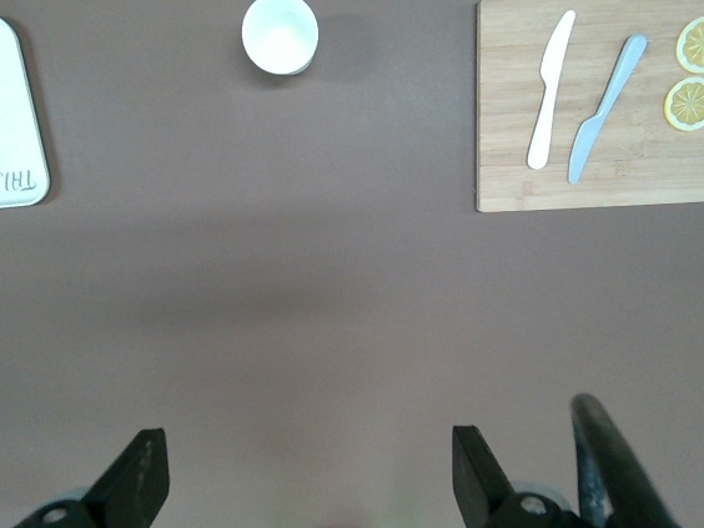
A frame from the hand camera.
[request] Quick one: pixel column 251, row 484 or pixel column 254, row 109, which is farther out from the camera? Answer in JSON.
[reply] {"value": "pixel column 251, row 484"}
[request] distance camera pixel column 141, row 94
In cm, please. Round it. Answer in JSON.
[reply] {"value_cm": 56}
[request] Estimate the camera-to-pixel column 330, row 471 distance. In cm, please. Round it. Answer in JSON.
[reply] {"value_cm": 68}
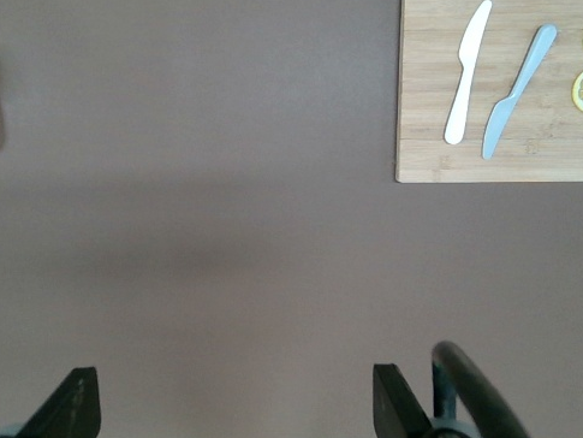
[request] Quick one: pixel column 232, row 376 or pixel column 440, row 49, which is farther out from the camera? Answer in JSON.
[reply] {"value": "pixel column 232, row 376"}
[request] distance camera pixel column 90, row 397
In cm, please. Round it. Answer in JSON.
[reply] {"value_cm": 14}
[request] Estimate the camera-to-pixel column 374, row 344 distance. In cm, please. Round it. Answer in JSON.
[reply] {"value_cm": 66}
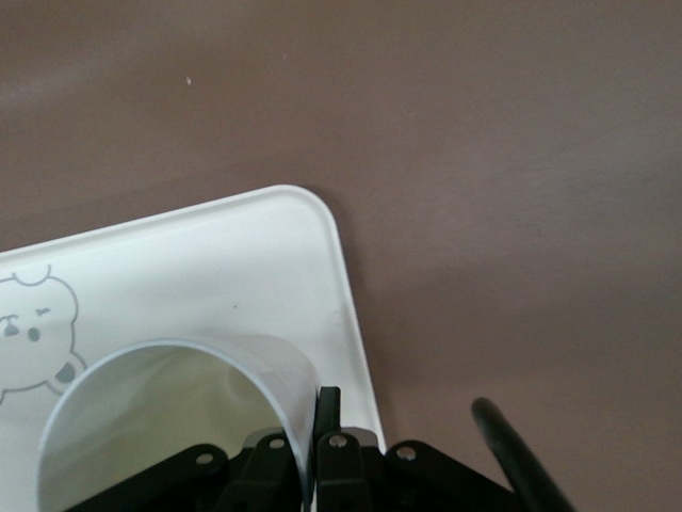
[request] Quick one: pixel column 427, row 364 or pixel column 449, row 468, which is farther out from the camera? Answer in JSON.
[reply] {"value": "pixel column 427, row 364"}
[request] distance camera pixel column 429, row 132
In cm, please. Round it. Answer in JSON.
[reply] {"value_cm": 25}
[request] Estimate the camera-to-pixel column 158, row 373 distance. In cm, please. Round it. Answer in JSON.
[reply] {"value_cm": 18}
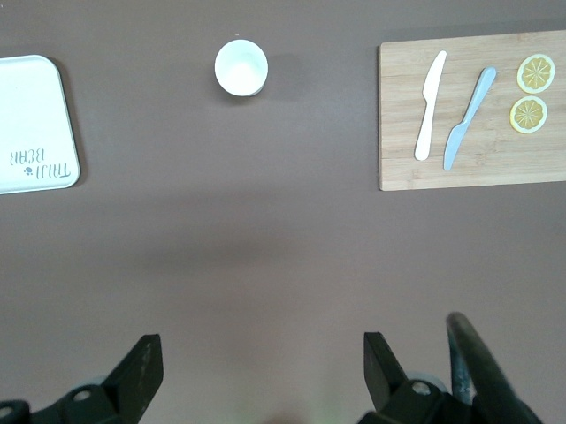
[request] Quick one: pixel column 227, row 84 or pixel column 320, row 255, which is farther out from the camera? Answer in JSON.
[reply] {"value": "pixel column 320, row 255"}
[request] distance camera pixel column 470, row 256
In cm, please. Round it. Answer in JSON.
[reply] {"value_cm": 62}
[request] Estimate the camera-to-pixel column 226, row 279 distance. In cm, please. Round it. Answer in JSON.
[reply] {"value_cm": 64}
